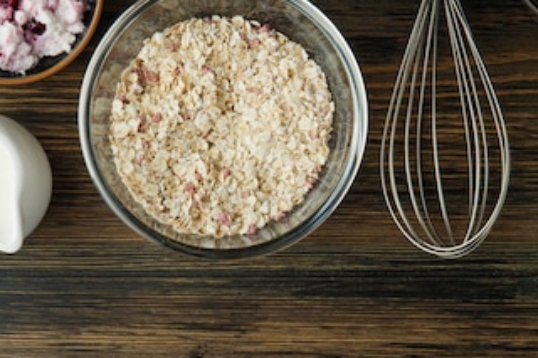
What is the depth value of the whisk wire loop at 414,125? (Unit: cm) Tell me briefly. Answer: I'd estimate 88.3 centimetres.
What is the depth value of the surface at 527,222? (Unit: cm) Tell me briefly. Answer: I'd estimate 88.2 centimetres.
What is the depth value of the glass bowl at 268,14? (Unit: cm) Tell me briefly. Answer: I'd estimate 86.6 centimetres.
